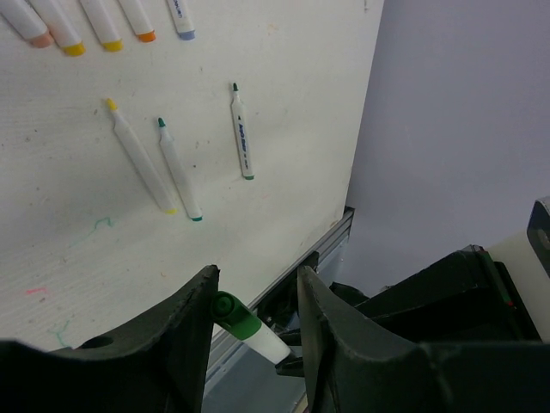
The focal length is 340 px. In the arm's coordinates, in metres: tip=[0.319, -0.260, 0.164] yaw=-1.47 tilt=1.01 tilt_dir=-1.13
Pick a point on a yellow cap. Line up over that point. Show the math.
Yellow cap: pixel (77, 49)
Where the gripper would land: (69, 176)
Gap right in the picture ≈ 0.024 m
Gap up in the picture ≈ 0.075 m
Picture right, in the arm's axes = (cos(yaw), sin(yaw)) = (cos(-1.47), sin(-1.47)) = (0.101, -0.995)
Picture up, in the arm's axes = (-sin(yaw), cos(yaw)) = (0.995, 0.101)
Move = gap right × picture right + gap up × picture up = 0.024 × (0.101, -0.995) + 0.075 × (0.995, 0.101) = (0.077, -0.016) m
New position = tip + move = (0.319, -0.260) + (0.077, -0.016) = (0.396, -0.276) m
Distance to move = √(0.077² + (-0.016)²) = 0.079 m
Lined up to begin with (within 0.02 m)? 0.079 ≥ 0.02, so no
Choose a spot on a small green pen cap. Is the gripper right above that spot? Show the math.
Small green pen cap: pixel (232, 314)
Where the gripper would land: (69, 176)
Gap right in the picture ≈ -0.026 m, after correcting for the viewing angle (in raw pixels, the point is right of the landing spot)
Gap up in the picture ≈ -0.003 m
Picture right, in the arm's axes = (cos(yaw), sin(yaw)) = (cos(-1.47), sin(-1.47)) = (0.101, -0.995)
Picture up, in the arm's axes = (-sin(yaw), cos(yaw)) = (0.995, 0.101)
Move = gap right × picture right + gap up × picture up = -0.026 × (0.101, -0.995) + (-0.003) × (0.995, 0.101) = (-0.006, 0.026) m
New position = tip + move = (0.319, -0.260) + (-0.006, 0.026) = (0.313, -0.234) m
Distance to move = √((-0.006)² + 0.026²) = 0.027 m
Lined up (within 0.02 m)? 0.027 ≥ 0.02, so no
